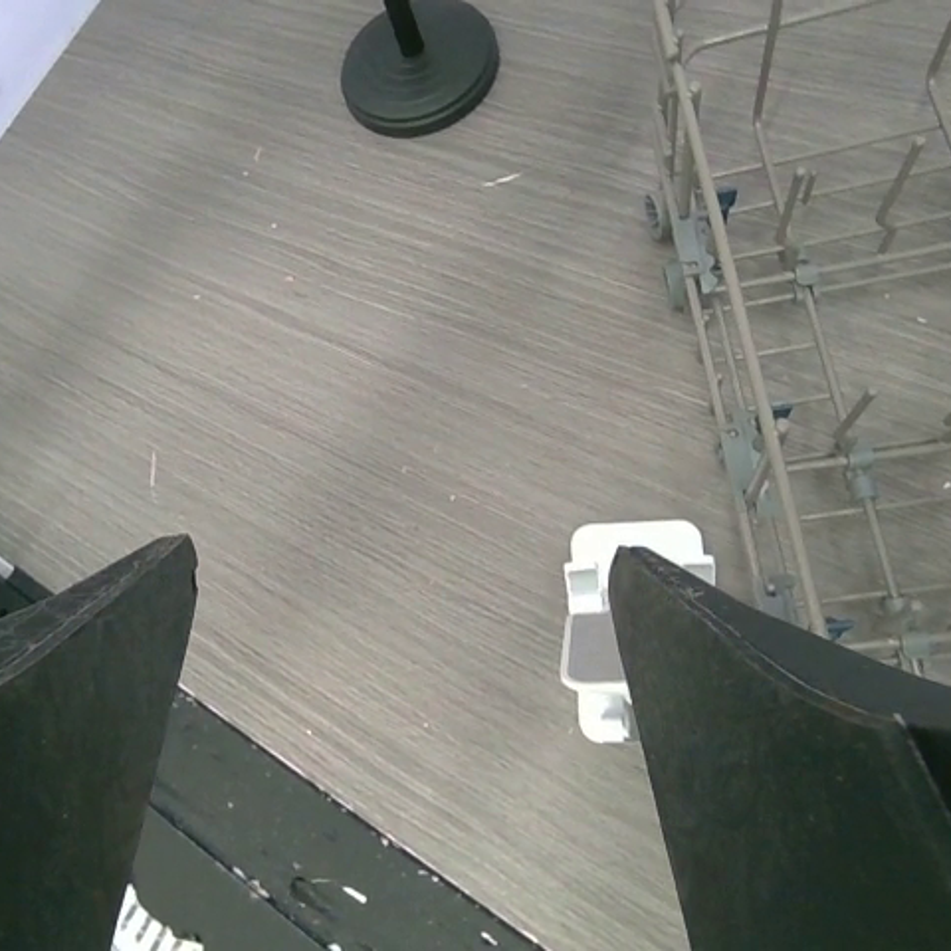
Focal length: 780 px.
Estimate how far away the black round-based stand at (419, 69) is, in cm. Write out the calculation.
Actual span: about 11.0 cm
Opposite edges: (343, 69), (498, 69)
Span in the image = 498 - 343 = 155 px
Depth = focal length * actual span / span in the image = 780 * 11.0 / 155 = 55.4 cm
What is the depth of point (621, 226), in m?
0.468
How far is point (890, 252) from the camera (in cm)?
42.1
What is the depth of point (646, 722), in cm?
12.8
